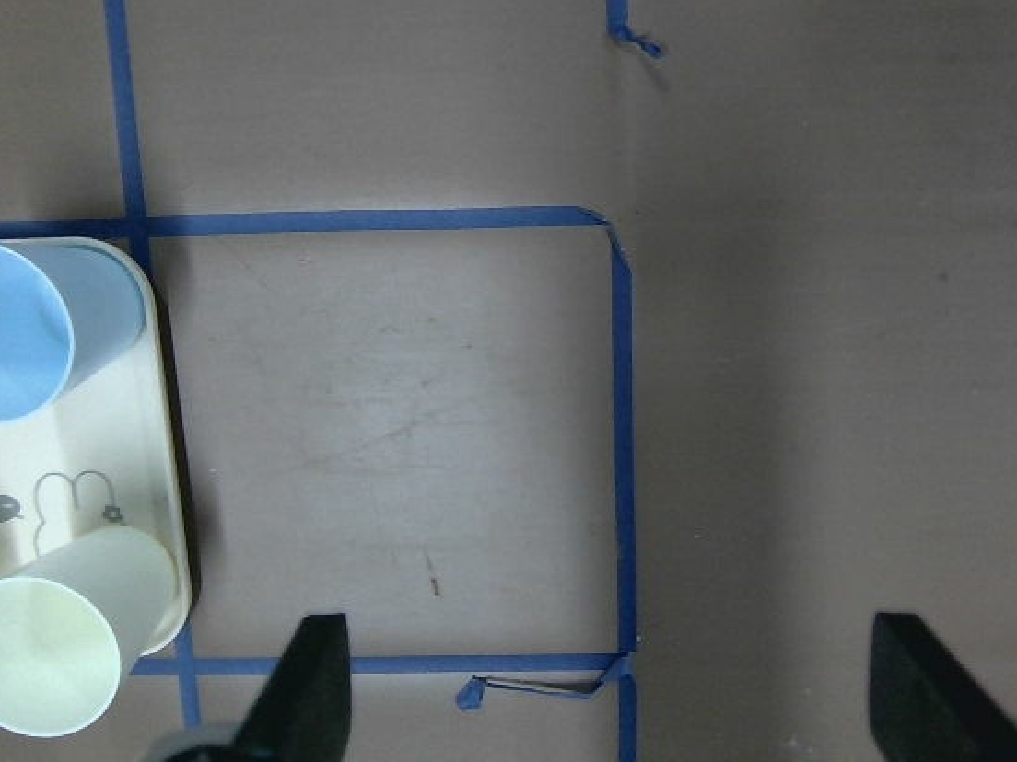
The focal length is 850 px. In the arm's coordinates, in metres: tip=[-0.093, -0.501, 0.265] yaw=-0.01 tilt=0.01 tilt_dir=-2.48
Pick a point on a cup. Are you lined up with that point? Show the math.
Cup: pixel (54, 634)
Where the gripper would land: (583, 372)
Offset right in the image ≈ -0.272 m
Offset up in the image ≈ -0.125 m
Image right, in the arm's axes = (cos(yaw), sin(yaw)) = (cos(-0.01), sin(-0.01)) = (1.000, -0.010)
Image up, in the arm's axes = (-sin(yaw), cos(yaw)) = (0.010, 1.000)
Move = offset right × image right + offset up × image up = -0.272 × (1.000, -0.010) + (-0.125) × (0.010, 1.000) = (-0.273, -0.122) m
Goal = tip + move = (-0.093, -0.501) + (-0.273, -0.122) = (-0.366, -0.623) m
Distance to move = √((-0.273)² + (-0.122)²) = 0.299 m
Lined up (within 0.02 m)? 0.299 ≥ 0.02, so no
